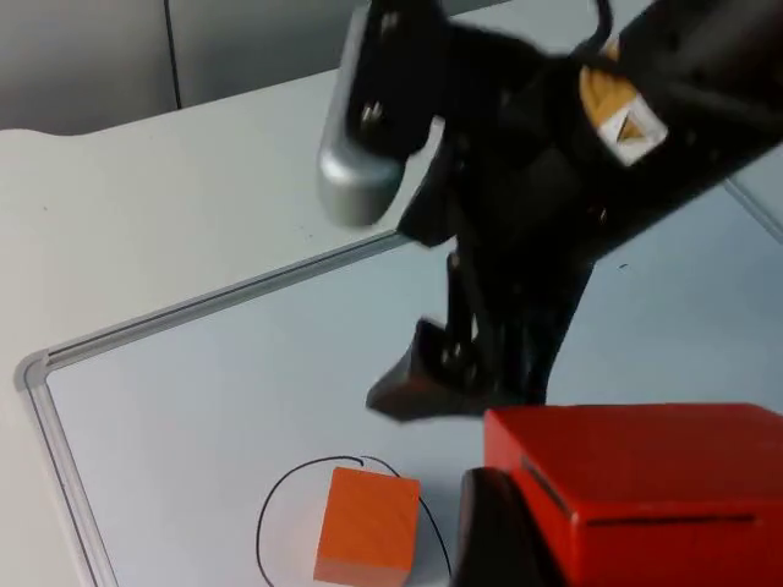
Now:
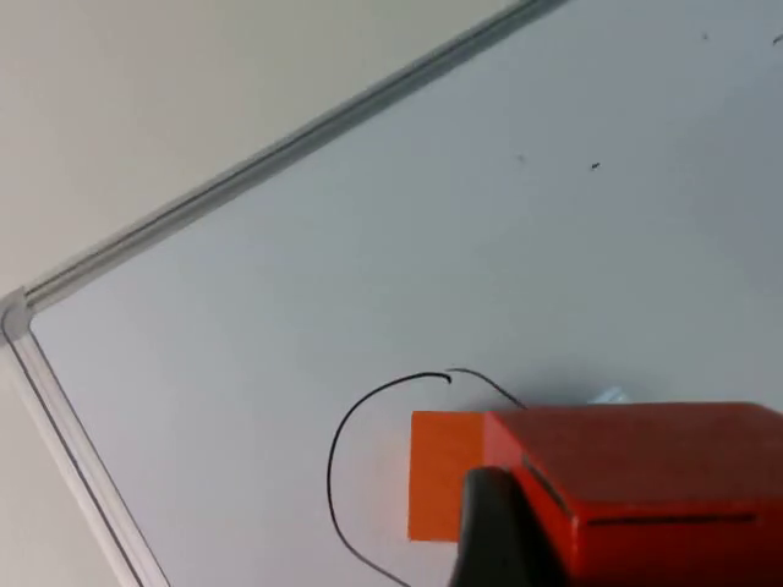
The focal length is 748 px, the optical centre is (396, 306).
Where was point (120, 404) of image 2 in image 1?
[103, 448]
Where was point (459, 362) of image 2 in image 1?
[371, 452]
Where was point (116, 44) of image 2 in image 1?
[148, 193]
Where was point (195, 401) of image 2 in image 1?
[163, 454]
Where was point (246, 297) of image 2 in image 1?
[216, 384]
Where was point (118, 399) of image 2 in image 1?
[102, 444]
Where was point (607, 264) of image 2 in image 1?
hidden
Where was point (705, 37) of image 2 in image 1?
hidden
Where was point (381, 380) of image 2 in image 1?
[310, 458]
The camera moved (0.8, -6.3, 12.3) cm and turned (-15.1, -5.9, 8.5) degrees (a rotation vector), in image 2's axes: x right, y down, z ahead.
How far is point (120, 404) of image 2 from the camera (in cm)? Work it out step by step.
Match in image 1: (103, 448)
Lens distortion: small
Corrected for the turn = (103, 448) rotated by (15.1, 5.9, -8.5) degrees = (202, 282)
Disparity in y = 282 - 404 = -122 px
Pixels from centre = 282 - 306 = -24 px
Depth = (focal length × move down - pixels from centre × move ahead) / disparity = (748 × (-6.3) - (-24) × 12.3) / (-122) = (-4712.4 - (-295.2)) / (-122) = -4417.2 / (-122) = 36.2 cm
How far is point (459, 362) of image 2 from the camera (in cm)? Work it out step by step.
Match in image 1: (371, 452)
Lens distortion: small
Corrected for the turn = (371, 452) rotated by (15.1, 5.9, -8.5) degrees = (455, 250)
Disparity in y = 250 - 362 = -112 px
Pixels from centre = 250 - 306 = -56 px
Depth = (focal length × move down - pixels from centre × move ahead) / disparity = (748 × (-6.3) - (-56) × 12.3) / (-112) = (-4712.4 - (-688.8)) / (-112) = -4023.6 / (-112) = 35.9 cm
